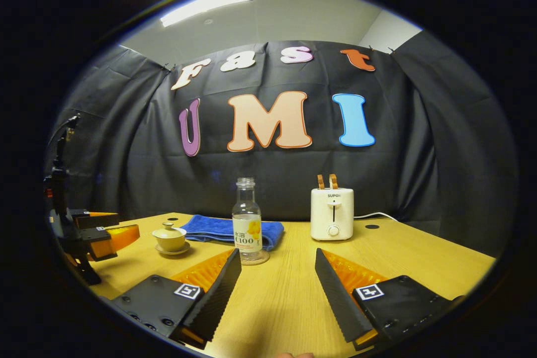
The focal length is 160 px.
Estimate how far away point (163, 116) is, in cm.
70.9
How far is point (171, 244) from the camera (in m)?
0.26
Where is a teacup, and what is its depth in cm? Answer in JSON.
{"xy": [170, 238], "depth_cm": 25.9}
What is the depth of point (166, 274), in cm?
18.9
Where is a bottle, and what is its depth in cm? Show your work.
Position in the image: (247, 221)
Edge pixels: (232, 224), (261, 218)
Apparent size = sqrt((261 - 232)**2 + (224 - 218)**2) = 30 px
Physical size ~ 6.1 cm
Distance from the camera = focal length * physical size / apparent size = 160 * 6.1 / 30 = 32.5 cm
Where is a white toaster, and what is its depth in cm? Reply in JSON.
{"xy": [332, 213], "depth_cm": 39.9}
